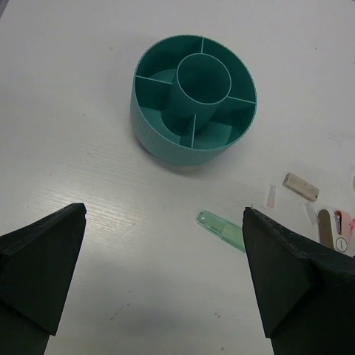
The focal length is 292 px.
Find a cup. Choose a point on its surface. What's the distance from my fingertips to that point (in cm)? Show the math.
Where the fingertips would meet: pixel (161, 212), depth ~ 14.9 cm
Cup: pixel (159, 140), depth ~ 32.5 cm
Forward = object depth - fingertip depth = 32.5 - 14.9 = 17.6 cm
Right of the fingertips ~ -1.0 cm
Down from the fingertips ~ -6.0 cm
Total distance = sqrt(forward**2 + right**2 + down**2) = sqrt(17.6**2 + (-1.0)**2 + (-6.0)**2) = 18.6 cm
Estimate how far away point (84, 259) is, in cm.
35.7
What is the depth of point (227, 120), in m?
0.392
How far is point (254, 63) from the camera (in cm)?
47.7
